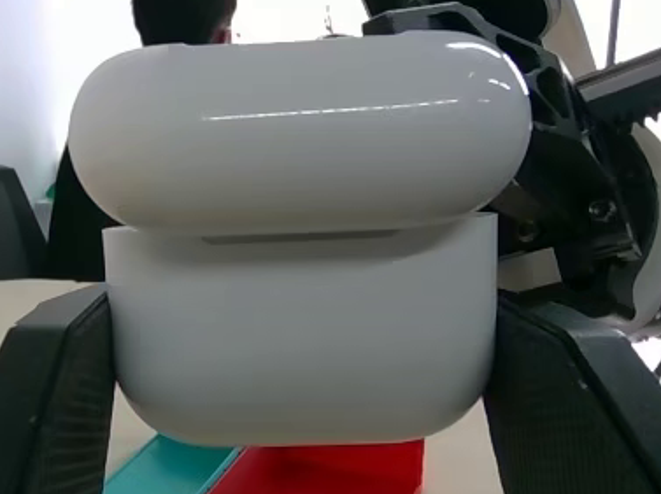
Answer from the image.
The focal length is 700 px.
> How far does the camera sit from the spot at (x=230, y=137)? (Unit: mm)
around 74 mm
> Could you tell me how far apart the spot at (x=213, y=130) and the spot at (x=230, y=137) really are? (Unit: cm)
around 0.2 cm
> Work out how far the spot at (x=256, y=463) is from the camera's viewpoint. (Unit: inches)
around 13.9 in
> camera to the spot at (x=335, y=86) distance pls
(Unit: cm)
around 7.6 cm
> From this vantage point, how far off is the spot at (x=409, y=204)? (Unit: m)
around 0.079 m
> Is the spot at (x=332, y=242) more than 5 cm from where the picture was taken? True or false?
true
